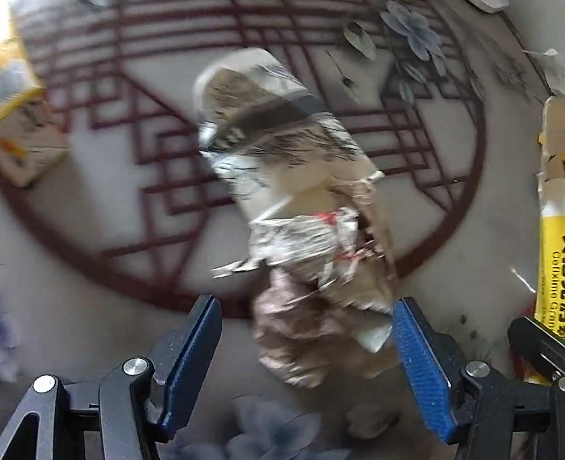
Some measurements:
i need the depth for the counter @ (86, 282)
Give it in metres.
0.147 metres
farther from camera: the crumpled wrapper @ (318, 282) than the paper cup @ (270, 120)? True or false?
false
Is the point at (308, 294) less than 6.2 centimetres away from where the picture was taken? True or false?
false
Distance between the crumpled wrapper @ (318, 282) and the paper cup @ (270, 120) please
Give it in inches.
3.1 inches
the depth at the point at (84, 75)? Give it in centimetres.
16.9 centimetres
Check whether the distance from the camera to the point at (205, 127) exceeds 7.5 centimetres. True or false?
true
